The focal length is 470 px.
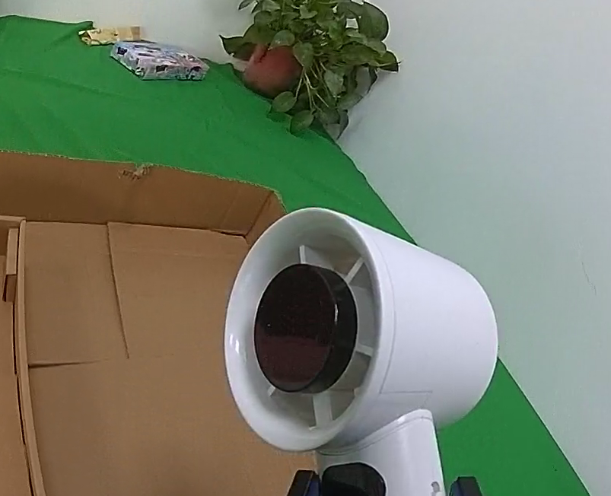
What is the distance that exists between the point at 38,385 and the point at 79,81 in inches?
21.62

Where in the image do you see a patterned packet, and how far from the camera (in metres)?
(158, 62), 0.777 metres

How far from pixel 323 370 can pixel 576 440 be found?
61.4 centimetres

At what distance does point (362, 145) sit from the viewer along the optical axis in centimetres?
96.3

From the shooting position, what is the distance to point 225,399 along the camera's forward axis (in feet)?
1.133

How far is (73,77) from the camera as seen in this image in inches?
25.53

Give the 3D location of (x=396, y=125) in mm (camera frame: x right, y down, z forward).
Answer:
(169, -245, 893)

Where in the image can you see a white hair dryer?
(383, 323)

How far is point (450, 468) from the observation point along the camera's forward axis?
0.415 meters

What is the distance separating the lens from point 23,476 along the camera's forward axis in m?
0.204

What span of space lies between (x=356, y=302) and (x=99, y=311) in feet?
1.012

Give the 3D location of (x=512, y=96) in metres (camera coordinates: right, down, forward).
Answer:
(0.322, -0.267, 0.696)

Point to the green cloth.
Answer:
(2, 87)

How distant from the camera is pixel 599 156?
1.862 ft

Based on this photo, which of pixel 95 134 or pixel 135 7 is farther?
pixel 135 7

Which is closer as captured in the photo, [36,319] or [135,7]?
[36,319]

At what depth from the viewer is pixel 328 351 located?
94 millimetres

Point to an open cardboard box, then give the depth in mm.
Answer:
[139,430], 288 mm

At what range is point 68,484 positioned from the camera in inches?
9.17

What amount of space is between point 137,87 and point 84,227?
410 millimetres

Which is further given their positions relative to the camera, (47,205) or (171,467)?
(47,205)
